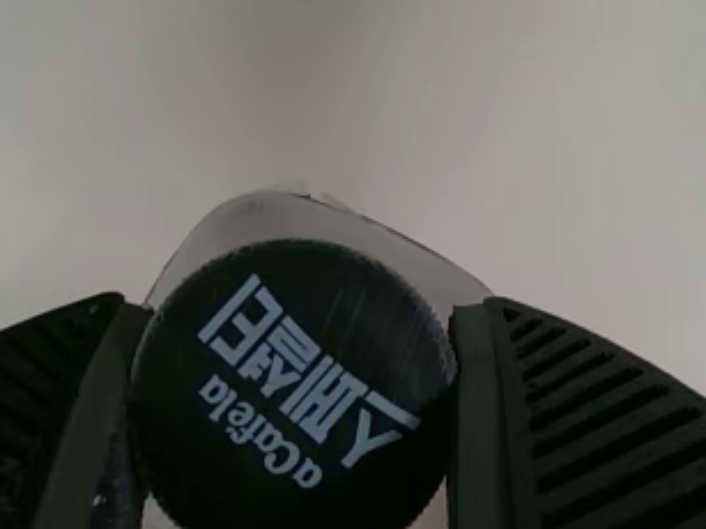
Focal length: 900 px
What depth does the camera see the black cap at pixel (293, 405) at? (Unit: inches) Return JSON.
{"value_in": 4.2}

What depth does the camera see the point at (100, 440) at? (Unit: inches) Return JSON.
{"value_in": 3.8}

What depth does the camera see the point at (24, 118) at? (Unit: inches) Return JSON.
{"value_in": 14.7}

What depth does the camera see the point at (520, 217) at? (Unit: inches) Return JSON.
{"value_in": 14.6}

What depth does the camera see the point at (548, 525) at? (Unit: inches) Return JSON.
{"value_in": 3.3}

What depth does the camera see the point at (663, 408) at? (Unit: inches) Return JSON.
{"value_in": 3.8}

